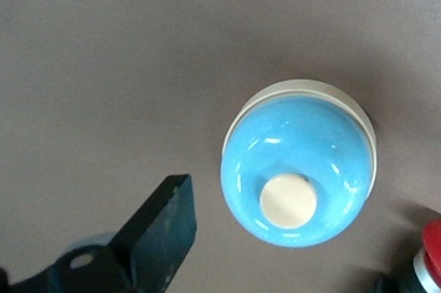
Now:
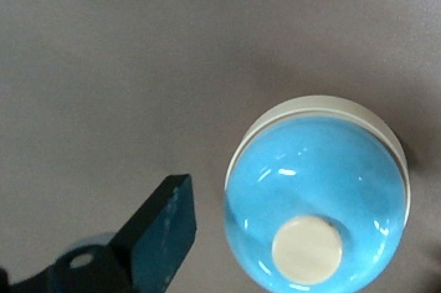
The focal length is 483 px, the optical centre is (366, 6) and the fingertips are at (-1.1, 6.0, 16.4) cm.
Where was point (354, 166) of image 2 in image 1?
[328, 136]
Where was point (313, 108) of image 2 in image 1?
[296, 89]
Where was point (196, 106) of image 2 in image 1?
[199, 85]
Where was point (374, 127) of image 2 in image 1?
[346, 105]
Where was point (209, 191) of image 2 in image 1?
[209, 154]
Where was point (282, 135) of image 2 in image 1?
[269, 112]
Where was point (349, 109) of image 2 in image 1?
[326, 91]
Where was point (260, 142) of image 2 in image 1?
[251, 117]
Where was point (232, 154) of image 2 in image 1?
[229, 128]
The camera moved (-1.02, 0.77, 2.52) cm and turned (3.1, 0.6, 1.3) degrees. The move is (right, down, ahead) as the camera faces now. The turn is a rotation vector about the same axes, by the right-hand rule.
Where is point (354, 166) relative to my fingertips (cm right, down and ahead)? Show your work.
In image 1: (328, 136)
Lens distortion: small
Corrected for the turn = (328, 136) rotated by (-3.1, -0.6, -1.3) degrees = (326, 165)
Parallax in x = 326 - 354 = -28 px
Pixels from centre = 326 - 366 = -40 px
Depth = (focal length · move right - pixels from centre · move ahead) / parallax = (483 · (-1.02) - (-40) · 2.52) / (-28) = (-492.66 - (-100.8)) / (-28) = -391.86 / (-28) = 14.0 cm
Right of the camera = (x - centre x) · depth / focal length = (354 - 366) · 14.0 / 483 = -0.3 cm
Down from the camera = (y - centre y) · depth / focal length = (166 - 6) · 14.0 / 483 = 4.6 cm
Offset = (right, down, depth) - fingertips = (-0.3, 4.6, 14.0) - (-1.1, 6.0, 16.4) = (0.8, -1.4, -2.4) cm
Is that point where the fingertips would close? maybe
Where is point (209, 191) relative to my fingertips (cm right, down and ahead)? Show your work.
In image 1: (209, 154)
Lens distortion: small
Corrected for the turn = (209, 154) rotated by (-3.1, -0.6, -1.3) degrees = (204, 187)
Parallax in x = 204 - 209 = -5 px, too small to triangulate
Depth by eye ≈ 17.3 cm
Right of the camera = (x - centre x) · depth / focal length = (209 - 366) · 17.3 / 483 = -5.6 cm
Down from the camera = (y - centre y) · depth / focal length = (191 - 6) · 17.3 / 483 = 6.6 cm
Offset = (right, down, depth) - fingertips = (-5.6, 6.6, 17.3) - (-1.1, 6.0, 16.4) = (-4.5, 0.6, 0.9) cm
Is that point where the fingertips would close? maybe
